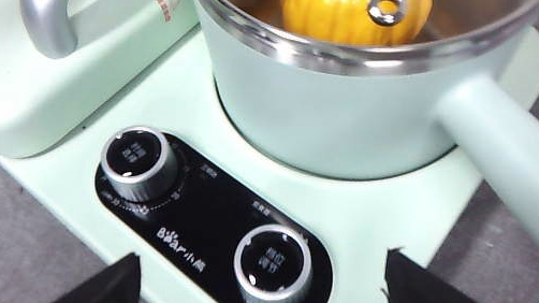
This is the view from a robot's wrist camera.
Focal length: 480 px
measured fingertip distance to the knob located at (137, 160)	12.6 cm
measured fingertip distance to the pot handle located at (538, 176)	10.6 cm
